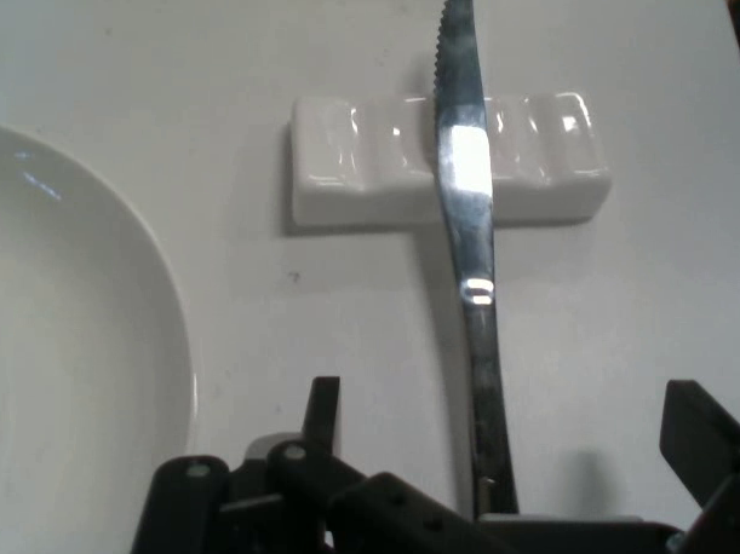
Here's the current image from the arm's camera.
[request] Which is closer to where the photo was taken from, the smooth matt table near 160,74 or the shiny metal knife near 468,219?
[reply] The shiny metal knife
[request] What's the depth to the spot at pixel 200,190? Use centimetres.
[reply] 25.2 centimetres
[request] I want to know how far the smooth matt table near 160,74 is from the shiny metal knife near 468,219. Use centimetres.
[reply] 12.6 centimetres
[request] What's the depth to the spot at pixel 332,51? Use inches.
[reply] 11.0 inches
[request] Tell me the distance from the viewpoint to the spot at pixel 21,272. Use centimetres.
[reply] 23.1 centimetres
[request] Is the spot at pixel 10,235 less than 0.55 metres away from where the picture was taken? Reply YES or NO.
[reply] YES
